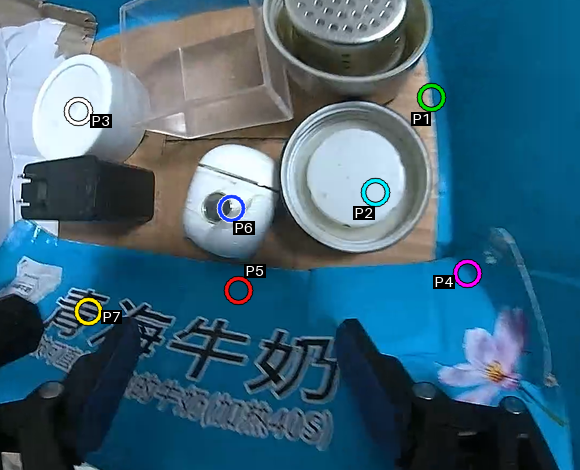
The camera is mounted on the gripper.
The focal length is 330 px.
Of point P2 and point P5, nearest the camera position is point P2.
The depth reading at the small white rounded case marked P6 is 146 millimeters.
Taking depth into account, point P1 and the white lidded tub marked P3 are 183 millimeters apart.
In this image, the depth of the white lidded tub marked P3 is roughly 137 millimeters.
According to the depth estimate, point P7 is 141 millimeters from the camera.
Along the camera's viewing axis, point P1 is 151 millimeters out.
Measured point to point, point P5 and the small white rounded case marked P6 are 40 millimeters apart.
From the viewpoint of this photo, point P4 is 138 millimeters away.
